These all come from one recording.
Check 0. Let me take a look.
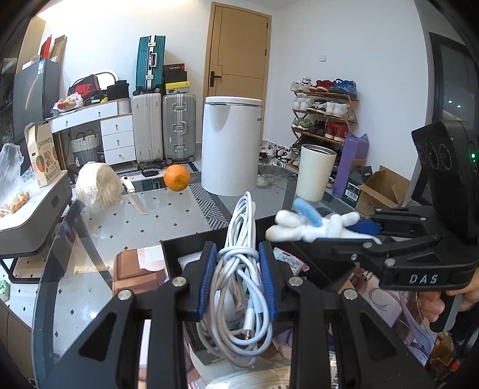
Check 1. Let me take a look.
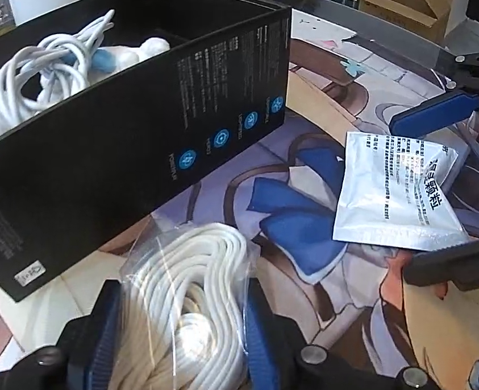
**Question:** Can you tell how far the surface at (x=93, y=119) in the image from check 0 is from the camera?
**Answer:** 121.9 cm

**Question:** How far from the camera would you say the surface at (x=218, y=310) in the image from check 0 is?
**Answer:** 8.5 cm

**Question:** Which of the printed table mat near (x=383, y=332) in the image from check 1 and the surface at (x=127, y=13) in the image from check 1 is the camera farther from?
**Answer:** the surface at (x=127, y=13) in the image from check 1

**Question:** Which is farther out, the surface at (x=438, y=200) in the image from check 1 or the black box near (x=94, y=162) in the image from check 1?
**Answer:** the surface at (x=438, y=200) in the image from check 1

